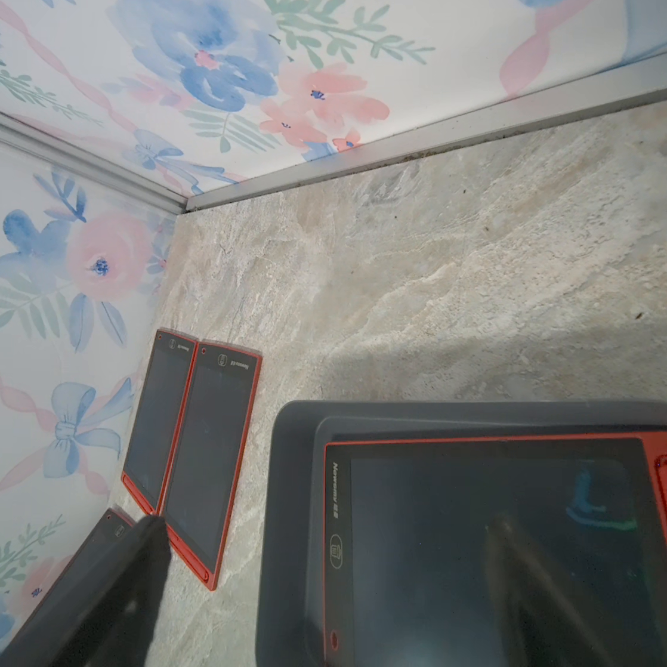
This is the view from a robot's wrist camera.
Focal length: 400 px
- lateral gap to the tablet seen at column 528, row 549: 38 mm right.
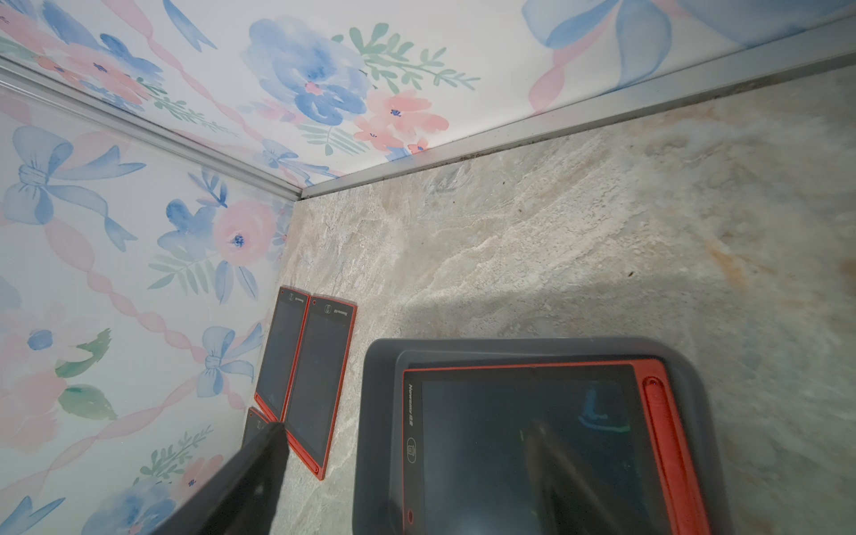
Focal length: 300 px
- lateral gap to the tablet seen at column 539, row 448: 34 mm right.
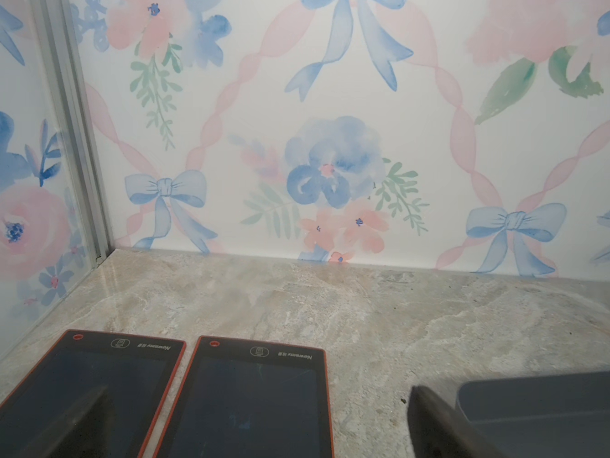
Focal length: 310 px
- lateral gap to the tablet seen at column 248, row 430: 12 mm left.
